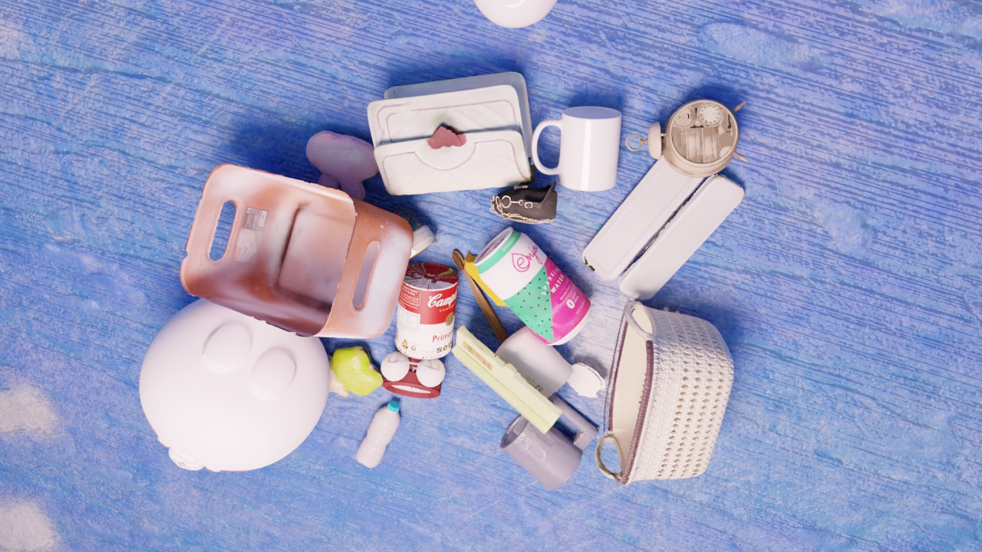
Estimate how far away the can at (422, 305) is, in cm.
103.5
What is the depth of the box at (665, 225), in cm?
94.2
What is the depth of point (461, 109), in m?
0.862
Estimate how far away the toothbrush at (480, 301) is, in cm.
105.0
